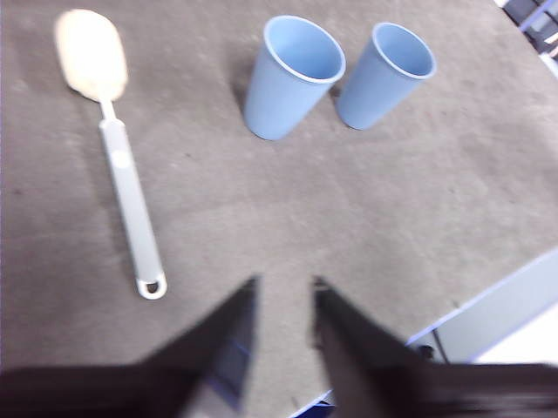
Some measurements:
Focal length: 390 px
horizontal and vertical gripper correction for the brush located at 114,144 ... left: 152 millimetres, then up: 2 millimetres
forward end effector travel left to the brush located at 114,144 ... 245 millimetres
